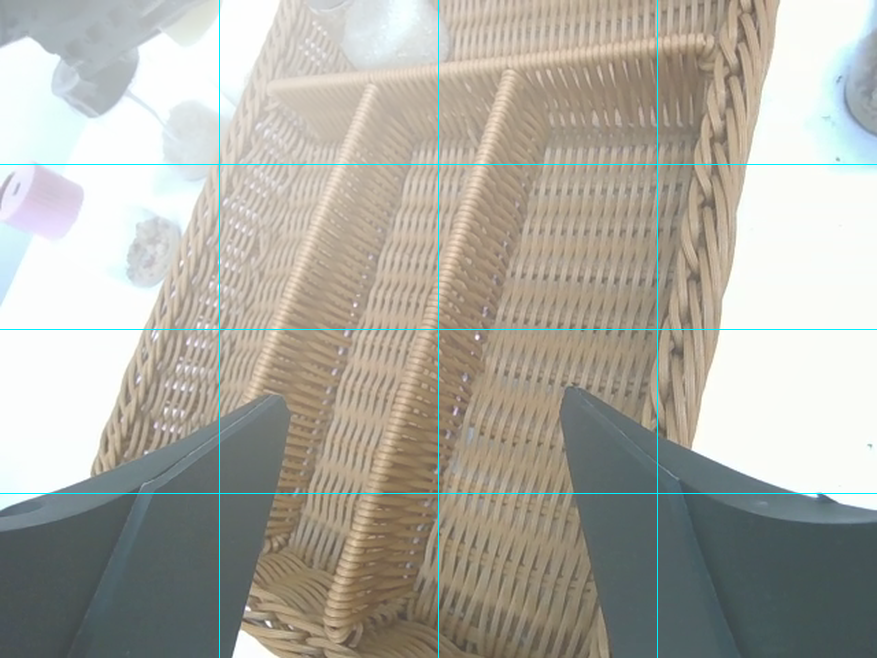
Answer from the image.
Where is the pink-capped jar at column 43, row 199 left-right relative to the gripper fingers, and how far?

25.7 cm to the left

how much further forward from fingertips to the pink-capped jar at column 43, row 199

21.6 cm

